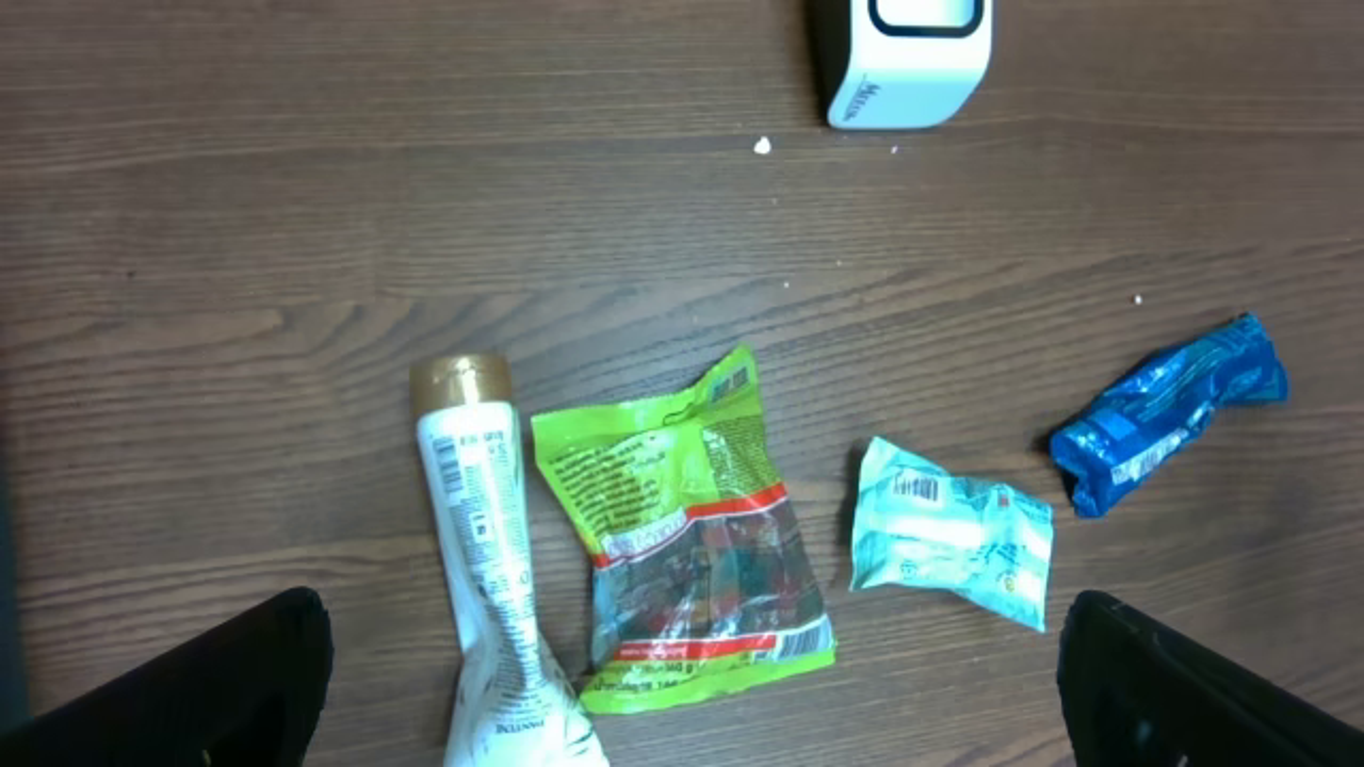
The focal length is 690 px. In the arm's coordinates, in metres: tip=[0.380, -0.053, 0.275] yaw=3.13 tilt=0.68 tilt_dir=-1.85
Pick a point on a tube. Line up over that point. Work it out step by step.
Tube: pixel (523, 725)
Spot straight below the gripper: (573, 548)
Offset right in the picture ≈ -0.022 m
Offset up in the picture ≈ -0.073 m
Picture right, in the arm's axes = (cos(yaw), sin(yaw)) = (cos(3.13), sin(3.13)) = (-1.000, 0.012)
Picture up, in the arm's axes = (-sin(yaw), cos(yaw)) = (-0.012, -1.000)
Move = offset right · picture right + offset up · picture up = -0.022 · (-1.000, 0.012) + (-0.073) · (-0.012, -1.000) = (0.023, 0.073) m
Goal = tip + move = (0.380, -0.053) + (0.023, 0.073) = (0.403, 0.020) m
Distance to move = √(0.023² + 0.073²) = 0.077 m
Lined up before moving (within 0.02 m)? 0.077 ≥ 0.02, so no
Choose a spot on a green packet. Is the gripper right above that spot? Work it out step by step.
Green packet: pixel (712, 625)
Spot straight below the gripper: (573, 548)
Offset right in the picture ≈ 0.067 m
Offset up in the picture ≈ -0.036 m
Picture right, in the arm's axes = (cos(yaw), sin(yaw)) = (cos(3.13), sin(3.13)) = (-1.000, 0.012)
Picture up, in the arm's axes = (-sin(yaw), cos(yaw)) = (-0.012, -1.000)
Move = offset right · picture right + offset up · picture up = 0.067 · (-1.000, 0.012) + (-0.036) · (-0.012, -1.000) = (-0.067, 0.037) m
Goal = tip + move = (0.380, -0.053) + (-0.067, 0.037) = (0.313, -0.016) m
Distance to move = √((-0.067)² + 0.037²) = 0.077 m
Lined up (within 0.02 m)? 0.077 ≥ 0.02, so no
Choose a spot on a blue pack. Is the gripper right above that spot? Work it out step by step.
Blue pack: pixel (1147, 416)
Spot straight below the gripper: (573, 548)
Offset right in the picture ≈ 0.347 m
Offset up in the picture ≈ 0.079 m
Picture right, in the arm's axes = (cos(yaw), sin(yaw)) = (cos(3.13), sin(3.13)) = (-1.000, 0.012)
Picture up, in the arm's axes = (-sin(yaw), cos(yaw)) = (-0.012, -1.000)
Move = offset right · picture right + offset up · picture up = 0.347 · (-1.000, 0.012) + 0.079 · (-0.012, -1.000) = (-0.348, -0.075) m
Goal = tip + move = (0.380, -0.053) + (-0.348, -0.075) = (0.032, -0.128) m
Distance to move = √((-0.348)² + (-0.075)²) = 0.356 m
Lined up (within 0.02 m)? 0.356 ≥ 0.02, so no
